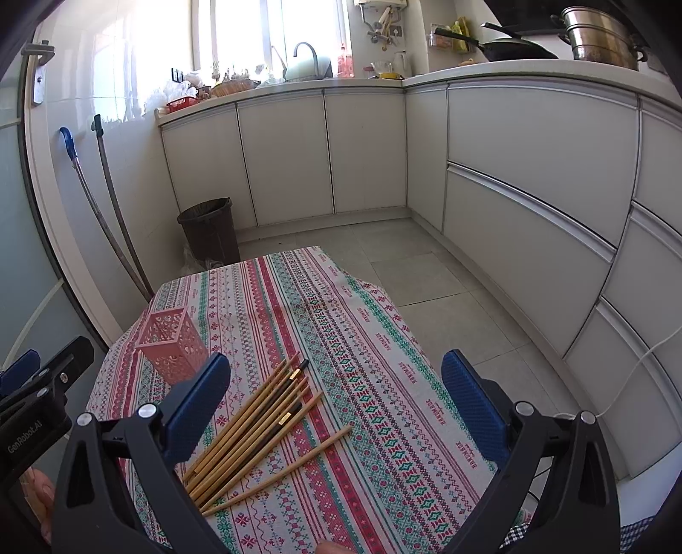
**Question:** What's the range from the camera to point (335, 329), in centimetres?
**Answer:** 42.9 centimetres

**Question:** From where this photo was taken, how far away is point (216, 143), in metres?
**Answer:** 1.008 metres

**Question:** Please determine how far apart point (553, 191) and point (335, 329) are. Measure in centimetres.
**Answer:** 59.9 centimetres

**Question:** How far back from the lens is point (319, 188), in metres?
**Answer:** 1.243 metres

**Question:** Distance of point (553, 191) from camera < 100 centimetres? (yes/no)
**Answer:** yes

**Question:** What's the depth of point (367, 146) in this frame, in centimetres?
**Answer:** 115.1 centimetres

